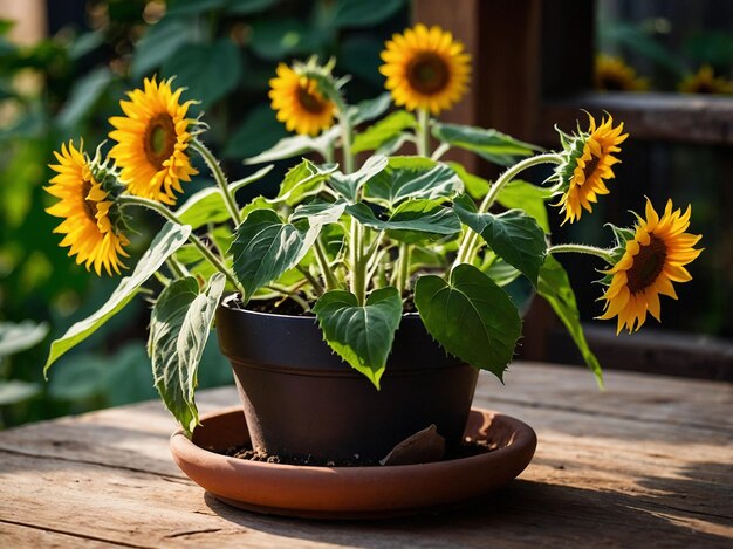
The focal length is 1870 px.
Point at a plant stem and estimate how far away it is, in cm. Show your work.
Pixel: (356, 226)
Edge pixels: (344, 111), (361, 303)
Size in the image = √((361 − 344)² + (303 − 111)²) = 193 px
Actual size ≈ 16.8 cm
Distance from the camera = focal length × actual size / size in the image = 1870 × 16.8 / 193 = 162.8 cm
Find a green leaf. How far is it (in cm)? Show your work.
Pixel: (182, 342)
Edge pixels: (173, 416), (190, 276)
Size in the image = √((190 − 173)² + (416 − 276)²) = 141 px
Actual size ≈ 11.9 cm
Distance from the camera = focal length × actual size / size in the image = 1870 × 11.9 / 141 = 157.8 cm
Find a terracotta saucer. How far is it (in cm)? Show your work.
Pixel: (350, 481)
Edge pixels: (189, 474), (529, 460)
Size in the image = √((529 − 189)² + (474 − 460)²) = 340 px
Actual size ≈ 29.2 cm
Distance from the camera = focal length × actual size / size in the image = 1870 × 29.2 / 340 = 160.6 cm
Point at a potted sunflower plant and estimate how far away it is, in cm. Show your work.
Pixel: (350, 249)
Edge pixels: (69, 254), (697, 249)
Size in the image = √((697 − 69)² + (254 − 249)²) = 628 px
Actual size ≈ 54.2 cm
Distance from the camera = focal length × actual size / size in the image = 1870 × 54.2 / 628 = 161.4 cm
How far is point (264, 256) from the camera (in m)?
1.535
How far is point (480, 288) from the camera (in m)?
1.559
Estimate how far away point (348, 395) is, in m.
1.605
